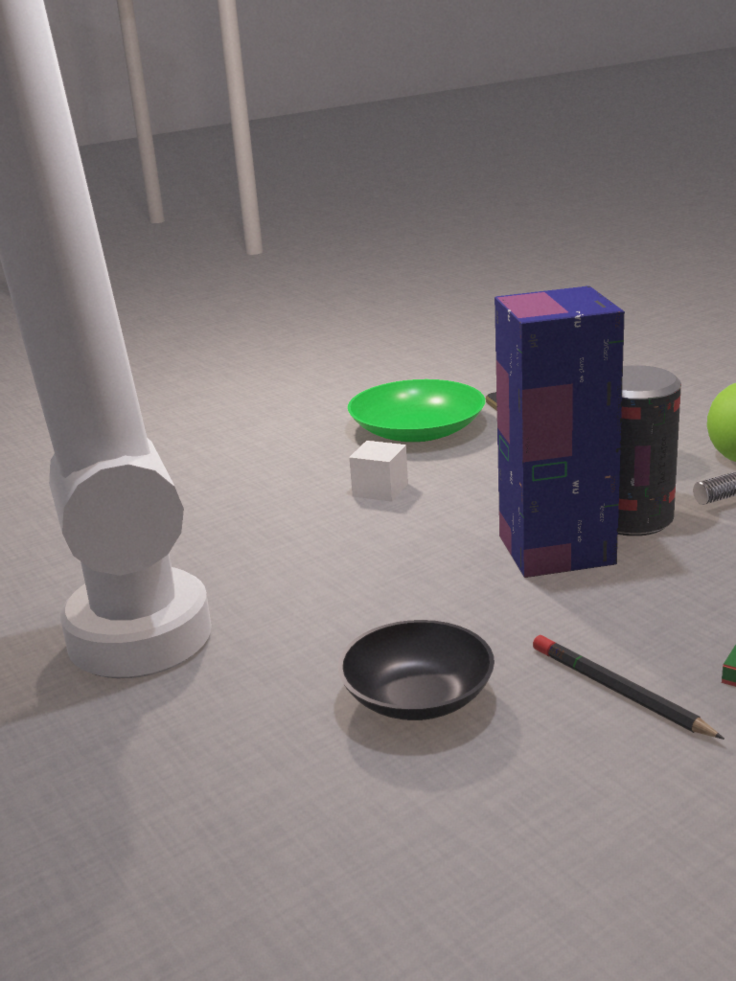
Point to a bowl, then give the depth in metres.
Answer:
(416, 409), 1.150 metres

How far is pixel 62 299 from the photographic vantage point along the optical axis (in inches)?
25.92

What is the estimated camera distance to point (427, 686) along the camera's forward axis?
716 mm

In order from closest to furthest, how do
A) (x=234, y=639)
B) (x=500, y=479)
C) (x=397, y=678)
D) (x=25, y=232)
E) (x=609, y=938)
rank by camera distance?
(x=609, y=938) → (x=25, y=232) → (x=397, y=678) → (x=234, y=639) → (x=500, y=479)

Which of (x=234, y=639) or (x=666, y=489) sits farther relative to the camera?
(x=666, y=489)

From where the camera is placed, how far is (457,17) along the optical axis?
12.493ft

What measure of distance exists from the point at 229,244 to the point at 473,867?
4.960 ft

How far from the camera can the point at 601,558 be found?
841 millimetres

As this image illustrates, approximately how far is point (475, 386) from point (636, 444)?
1.265ft

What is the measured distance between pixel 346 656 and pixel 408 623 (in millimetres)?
53

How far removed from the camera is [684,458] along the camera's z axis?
1011mm

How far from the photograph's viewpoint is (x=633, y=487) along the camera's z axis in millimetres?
863

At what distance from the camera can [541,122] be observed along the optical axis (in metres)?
3.01

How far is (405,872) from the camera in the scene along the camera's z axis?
57.7 cm

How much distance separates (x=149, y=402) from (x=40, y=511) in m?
0.27

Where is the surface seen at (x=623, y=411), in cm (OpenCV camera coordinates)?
(19.1, -5.9, 84.0)

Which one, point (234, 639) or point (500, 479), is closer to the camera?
point (234, 639)

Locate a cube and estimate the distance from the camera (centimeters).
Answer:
[379,470], 96.4 centimeters

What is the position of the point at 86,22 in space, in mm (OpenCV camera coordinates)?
(-784, -1304, 3121)
